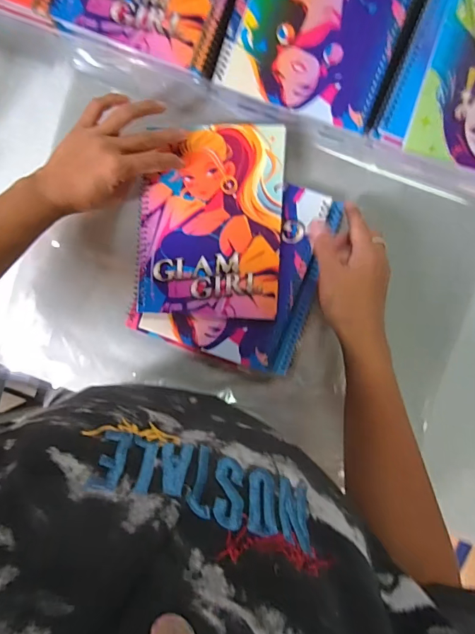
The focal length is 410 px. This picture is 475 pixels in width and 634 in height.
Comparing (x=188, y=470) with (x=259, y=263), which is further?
(x=259, y=263)

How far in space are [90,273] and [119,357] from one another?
0.332ft

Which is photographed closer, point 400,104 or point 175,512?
point 175,512

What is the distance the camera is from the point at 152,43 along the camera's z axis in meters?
0.36

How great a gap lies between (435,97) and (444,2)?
90mm

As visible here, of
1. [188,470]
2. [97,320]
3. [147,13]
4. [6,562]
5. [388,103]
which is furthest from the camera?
[97,320]

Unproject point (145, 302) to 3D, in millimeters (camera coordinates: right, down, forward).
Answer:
(-98, -18, 424)

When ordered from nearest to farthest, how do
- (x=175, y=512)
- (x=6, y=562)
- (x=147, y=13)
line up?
(x=6, y=562), (x=175, y=512), (x=147, y=13)

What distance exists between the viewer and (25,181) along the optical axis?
351 millimetres

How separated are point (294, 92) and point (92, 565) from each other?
400 millimetres

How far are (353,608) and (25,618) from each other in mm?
148

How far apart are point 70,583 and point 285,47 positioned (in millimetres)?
437

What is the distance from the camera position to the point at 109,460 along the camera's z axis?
0.24m

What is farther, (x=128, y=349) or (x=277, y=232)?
(x=128, y=349)

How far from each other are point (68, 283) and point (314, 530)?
343 millimetres

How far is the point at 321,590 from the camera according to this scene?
8.58 inches

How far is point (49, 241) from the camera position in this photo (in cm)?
42.7

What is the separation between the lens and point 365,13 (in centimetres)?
37.2

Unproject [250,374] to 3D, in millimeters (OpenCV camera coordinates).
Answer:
(12, 59, 459)

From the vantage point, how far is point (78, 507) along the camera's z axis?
20.9cm

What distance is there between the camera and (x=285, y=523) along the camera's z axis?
0.25 m

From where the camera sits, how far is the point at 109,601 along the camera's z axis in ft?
0.56

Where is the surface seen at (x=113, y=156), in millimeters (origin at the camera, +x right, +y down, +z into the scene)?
(-112, -145, 343)
